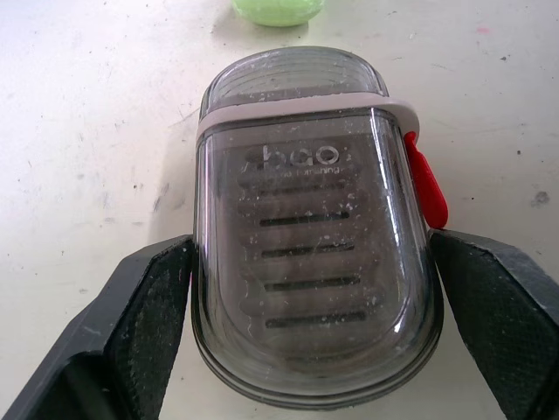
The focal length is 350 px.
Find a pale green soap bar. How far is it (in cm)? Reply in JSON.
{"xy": [272, 17], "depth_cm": 18.0}
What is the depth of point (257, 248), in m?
0.089
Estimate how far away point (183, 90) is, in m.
0.169
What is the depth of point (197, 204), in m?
0.104
